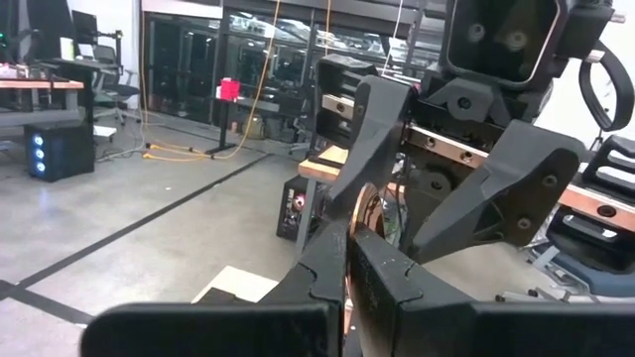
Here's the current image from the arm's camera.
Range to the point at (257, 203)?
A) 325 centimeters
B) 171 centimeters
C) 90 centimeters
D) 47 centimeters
A
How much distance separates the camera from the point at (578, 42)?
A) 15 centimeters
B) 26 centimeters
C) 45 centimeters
A
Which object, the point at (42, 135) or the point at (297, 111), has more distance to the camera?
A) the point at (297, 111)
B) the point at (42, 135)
A
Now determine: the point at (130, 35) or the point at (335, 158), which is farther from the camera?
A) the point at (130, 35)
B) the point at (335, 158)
A
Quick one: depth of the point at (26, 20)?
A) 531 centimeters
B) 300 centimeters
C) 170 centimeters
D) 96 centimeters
B
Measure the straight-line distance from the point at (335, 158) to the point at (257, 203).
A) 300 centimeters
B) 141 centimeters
B
